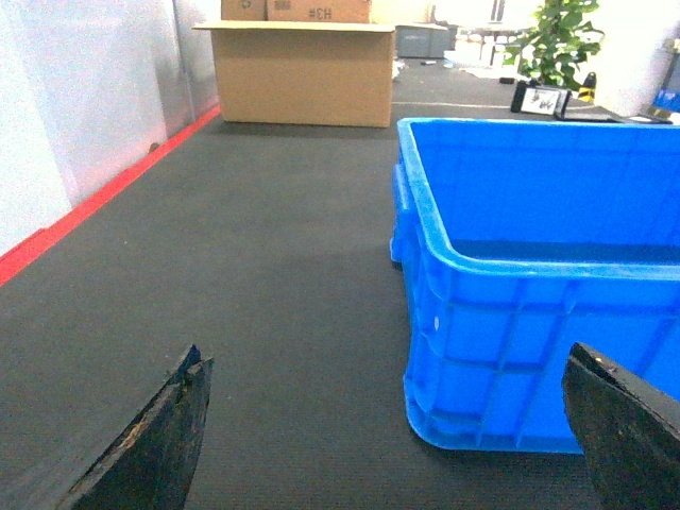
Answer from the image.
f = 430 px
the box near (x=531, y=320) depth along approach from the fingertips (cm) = 12.6
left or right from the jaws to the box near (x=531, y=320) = right
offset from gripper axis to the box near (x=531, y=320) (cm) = 9.9 to the right; 8.7 down
